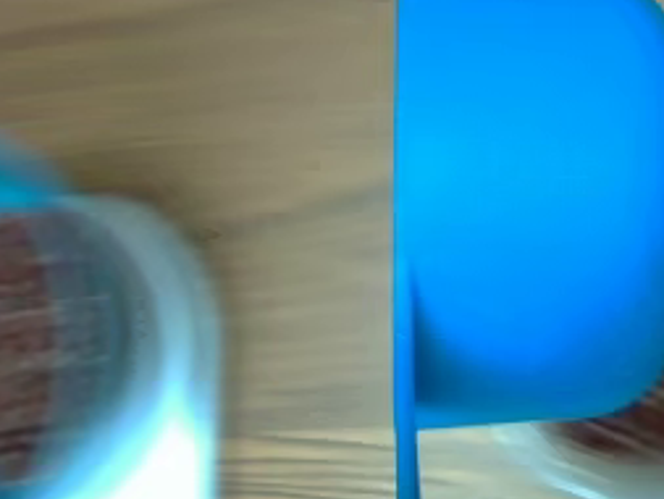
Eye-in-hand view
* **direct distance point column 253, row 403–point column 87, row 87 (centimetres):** 18.2
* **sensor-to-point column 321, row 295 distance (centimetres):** 39.7
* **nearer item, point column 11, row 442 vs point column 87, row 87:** point column 11, row 442
